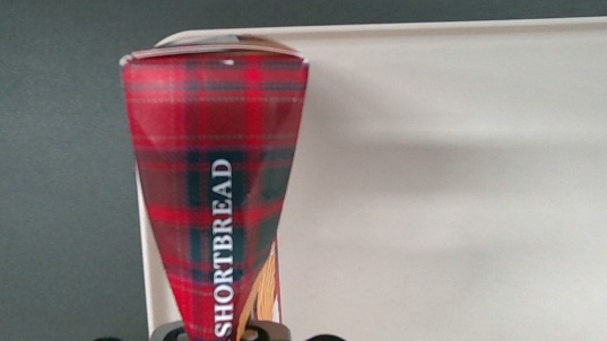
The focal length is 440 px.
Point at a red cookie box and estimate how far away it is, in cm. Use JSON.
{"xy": [214, 188], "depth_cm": 9.7}
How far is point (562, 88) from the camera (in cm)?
24.3
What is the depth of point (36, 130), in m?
0.24
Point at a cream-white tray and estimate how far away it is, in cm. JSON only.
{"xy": [456, 221], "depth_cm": 25.0}
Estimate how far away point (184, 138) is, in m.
0.10
